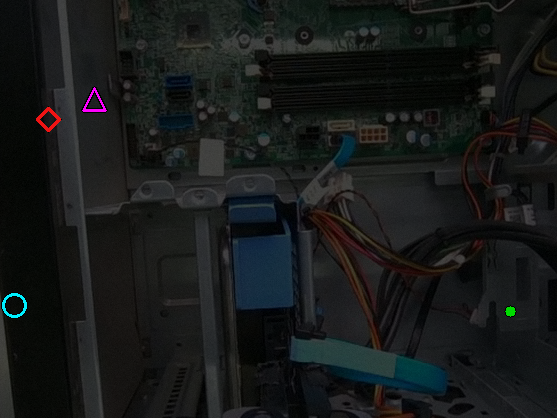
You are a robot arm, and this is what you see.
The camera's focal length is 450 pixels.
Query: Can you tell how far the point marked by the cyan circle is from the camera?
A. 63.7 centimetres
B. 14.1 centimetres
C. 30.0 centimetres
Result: B. 14.1 centimetres
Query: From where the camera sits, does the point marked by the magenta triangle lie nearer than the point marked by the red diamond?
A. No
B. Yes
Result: A. No
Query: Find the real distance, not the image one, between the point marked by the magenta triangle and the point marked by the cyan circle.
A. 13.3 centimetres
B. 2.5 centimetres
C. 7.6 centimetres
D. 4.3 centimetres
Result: A. 13.3 centimetres
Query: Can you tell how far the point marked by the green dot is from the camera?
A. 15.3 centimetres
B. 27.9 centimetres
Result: B. 27.9 centimetres
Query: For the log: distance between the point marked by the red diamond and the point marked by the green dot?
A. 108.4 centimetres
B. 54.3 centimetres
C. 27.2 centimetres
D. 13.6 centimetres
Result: C. 27.2 centimetres
